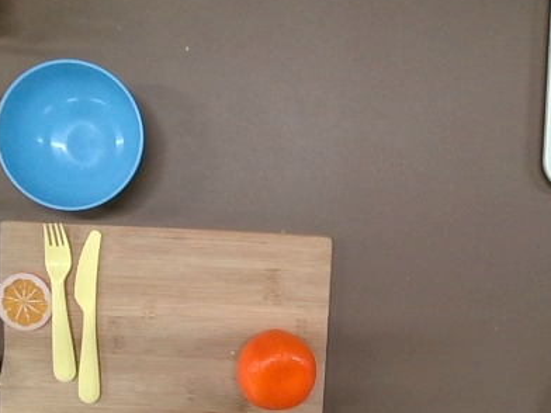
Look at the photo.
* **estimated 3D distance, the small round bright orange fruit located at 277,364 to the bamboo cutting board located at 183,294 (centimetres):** 12.6
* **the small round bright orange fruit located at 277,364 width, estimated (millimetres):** 71
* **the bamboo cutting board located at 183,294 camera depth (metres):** 0.546
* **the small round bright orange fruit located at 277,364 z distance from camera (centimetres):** 48.6
